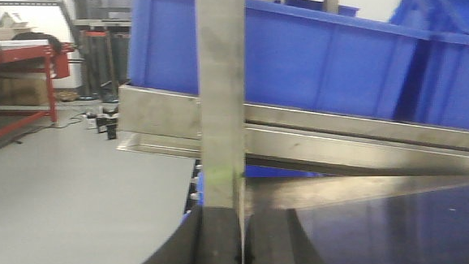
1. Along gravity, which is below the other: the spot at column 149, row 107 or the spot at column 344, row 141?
spot at column 344, row 141
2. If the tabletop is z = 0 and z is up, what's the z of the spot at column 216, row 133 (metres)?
0.063
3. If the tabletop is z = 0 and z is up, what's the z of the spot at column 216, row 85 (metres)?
0.133
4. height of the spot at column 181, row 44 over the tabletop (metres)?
0.184
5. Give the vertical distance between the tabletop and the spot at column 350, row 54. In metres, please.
0.172
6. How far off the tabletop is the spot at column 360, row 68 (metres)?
0.150
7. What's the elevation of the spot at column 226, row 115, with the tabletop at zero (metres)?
0.090
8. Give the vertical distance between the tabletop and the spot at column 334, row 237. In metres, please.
0.000
